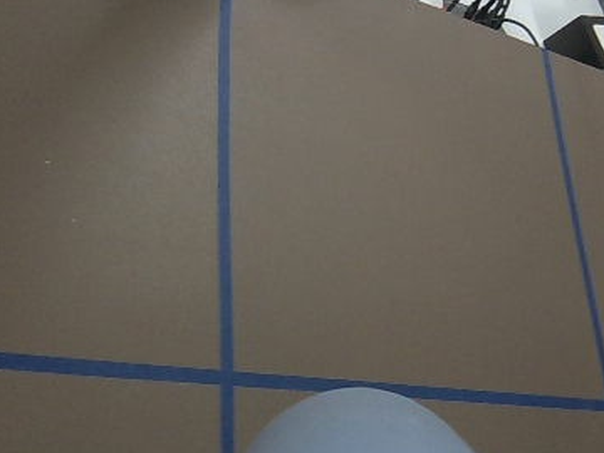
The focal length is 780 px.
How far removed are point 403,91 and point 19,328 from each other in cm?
40.8

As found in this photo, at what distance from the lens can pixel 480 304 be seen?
2.252ft

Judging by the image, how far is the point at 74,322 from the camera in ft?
1.645

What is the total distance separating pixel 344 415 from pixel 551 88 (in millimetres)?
747

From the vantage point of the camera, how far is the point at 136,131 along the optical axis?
567mm

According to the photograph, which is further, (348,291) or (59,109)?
(348,291)

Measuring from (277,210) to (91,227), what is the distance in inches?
5.82

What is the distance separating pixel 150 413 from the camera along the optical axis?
1.665ft

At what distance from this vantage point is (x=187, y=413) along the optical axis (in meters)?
0.520

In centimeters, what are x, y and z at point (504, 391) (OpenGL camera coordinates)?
(17.1, -13.9, -66.7)

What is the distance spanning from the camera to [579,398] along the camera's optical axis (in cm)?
71.3

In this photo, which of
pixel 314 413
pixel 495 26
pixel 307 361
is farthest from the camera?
pixel 495 26

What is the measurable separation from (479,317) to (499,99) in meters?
0.244

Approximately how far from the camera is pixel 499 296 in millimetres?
703

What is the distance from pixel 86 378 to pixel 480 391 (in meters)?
0.327

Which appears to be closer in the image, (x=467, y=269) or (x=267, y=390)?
(x=267, y=390)

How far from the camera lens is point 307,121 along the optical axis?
65.4 centimetres

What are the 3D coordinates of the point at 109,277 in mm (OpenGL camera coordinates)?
(-127, -34, -522)

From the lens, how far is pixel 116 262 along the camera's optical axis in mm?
528

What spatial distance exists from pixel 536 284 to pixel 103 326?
413 millimetres

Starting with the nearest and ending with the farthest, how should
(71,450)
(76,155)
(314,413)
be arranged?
(314,413) → (71,450) → (76,155)

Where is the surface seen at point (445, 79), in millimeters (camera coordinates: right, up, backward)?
(142, 146, -763)

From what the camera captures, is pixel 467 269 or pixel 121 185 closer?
pixel 121 185
